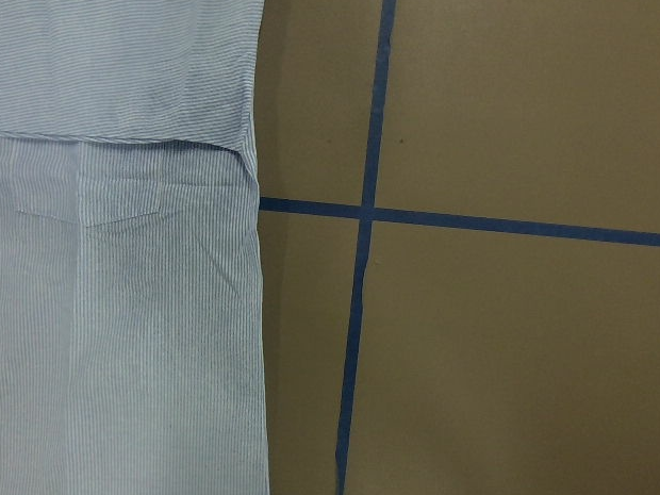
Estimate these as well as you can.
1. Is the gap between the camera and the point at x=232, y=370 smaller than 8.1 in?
no
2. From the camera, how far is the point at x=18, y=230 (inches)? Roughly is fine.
15 in
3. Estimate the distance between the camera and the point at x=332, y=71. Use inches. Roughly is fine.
15 in
